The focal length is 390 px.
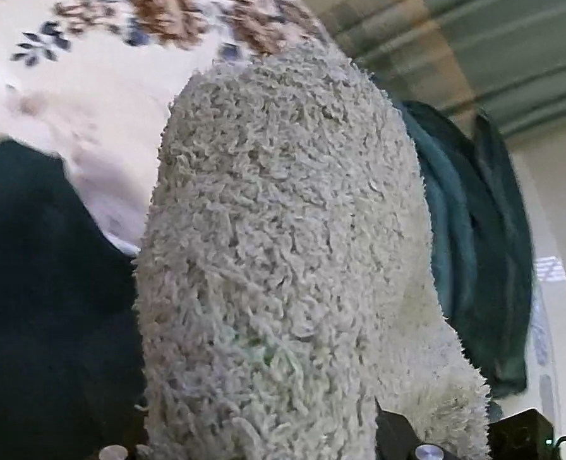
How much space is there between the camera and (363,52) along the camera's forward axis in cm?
123.9

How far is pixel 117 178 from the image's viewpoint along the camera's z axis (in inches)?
15.53

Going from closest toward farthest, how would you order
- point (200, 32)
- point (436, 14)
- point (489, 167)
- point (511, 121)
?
point (200, 32)
point (489, 167)
point (436, 14)
point (511, 121)

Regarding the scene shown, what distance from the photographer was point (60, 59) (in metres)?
0.370

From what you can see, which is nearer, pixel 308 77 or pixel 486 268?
pixel 308 77

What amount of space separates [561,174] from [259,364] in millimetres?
1741

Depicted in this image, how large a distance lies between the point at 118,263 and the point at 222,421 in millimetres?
272

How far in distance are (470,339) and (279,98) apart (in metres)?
0.749

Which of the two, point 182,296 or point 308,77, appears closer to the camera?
point 182,296

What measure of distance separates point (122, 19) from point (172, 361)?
562 millimetres

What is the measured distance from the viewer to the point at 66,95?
1.202 ft

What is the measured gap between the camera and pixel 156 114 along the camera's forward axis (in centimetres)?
47.3

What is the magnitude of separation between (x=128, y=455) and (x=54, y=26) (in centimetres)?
49.4

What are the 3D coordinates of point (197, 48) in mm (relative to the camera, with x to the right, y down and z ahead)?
(-139, -308, 591)

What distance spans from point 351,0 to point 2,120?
1.250 metres

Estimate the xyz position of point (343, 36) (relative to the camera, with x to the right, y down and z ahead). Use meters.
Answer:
(0.213, -0.675, 1.218)

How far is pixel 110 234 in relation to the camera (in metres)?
0.365

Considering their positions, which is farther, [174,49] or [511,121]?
[511,121]

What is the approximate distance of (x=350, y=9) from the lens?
3.904ft

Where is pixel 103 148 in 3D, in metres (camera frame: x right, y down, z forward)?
(-0.196, -0.095, 0.391)

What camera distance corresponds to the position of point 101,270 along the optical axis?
29.4 cm

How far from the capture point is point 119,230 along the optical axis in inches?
14.76

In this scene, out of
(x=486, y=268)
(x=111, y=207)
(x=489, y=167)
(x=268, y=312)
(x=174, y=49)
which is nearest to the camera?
(x=268, y=312)
